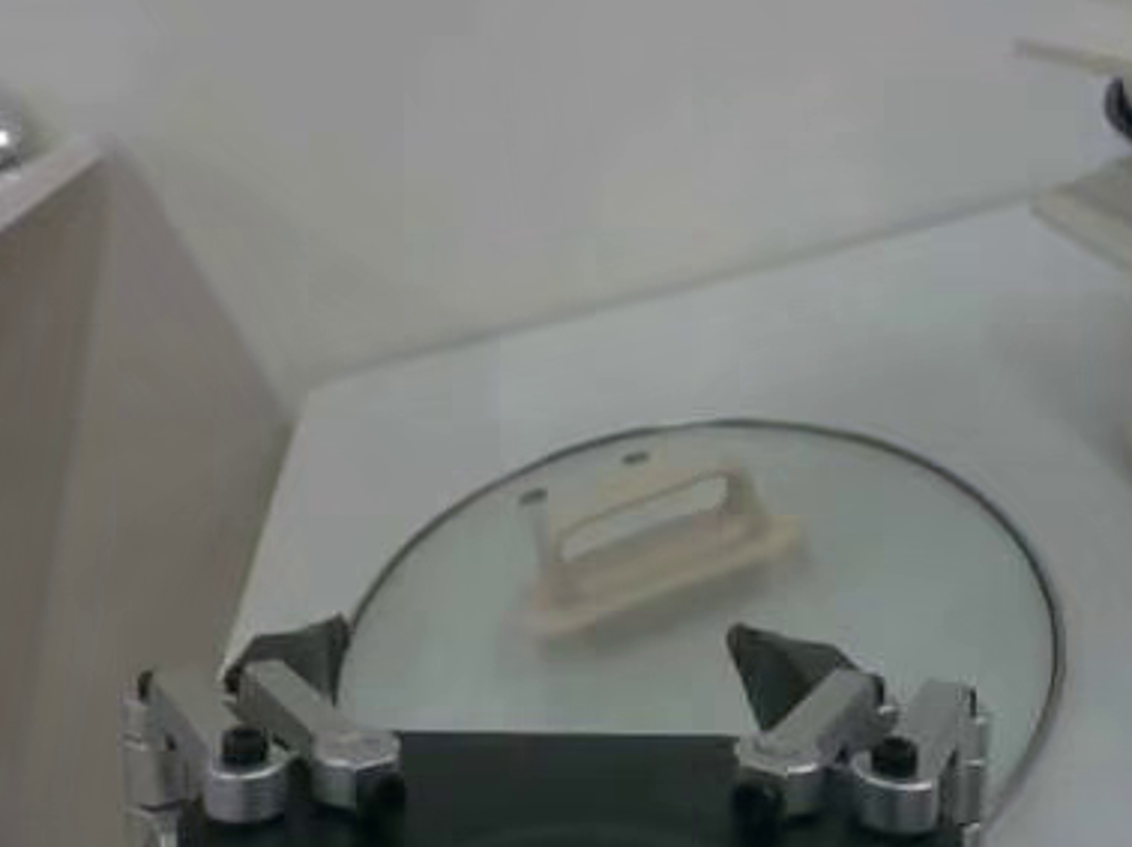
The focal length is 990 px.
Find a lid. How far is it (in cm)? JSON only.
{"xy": [549, 615], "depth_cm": 37.8}
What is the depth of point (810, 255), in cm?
66.8
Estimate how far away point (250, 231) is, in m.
0.65
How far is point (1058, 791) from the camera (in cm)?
29.5
